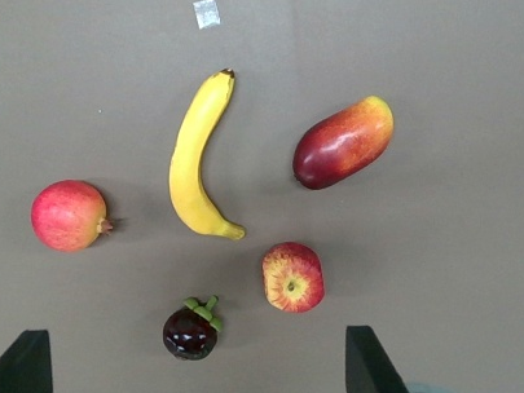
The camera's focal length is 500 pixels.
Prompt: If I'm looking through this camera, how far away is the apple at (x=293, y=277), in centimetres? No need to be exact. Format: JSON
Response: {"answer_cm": 52}

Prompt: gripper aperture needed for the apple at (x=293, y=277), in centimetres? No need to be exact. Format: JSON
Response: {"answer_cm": 6}

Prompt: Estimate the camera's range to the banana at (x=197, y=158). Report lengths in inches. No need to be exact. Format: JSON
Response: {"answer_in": 21}

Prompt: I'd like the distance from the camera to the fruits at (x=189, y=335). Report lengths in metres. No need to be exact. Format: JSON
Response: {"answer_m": 0.55}

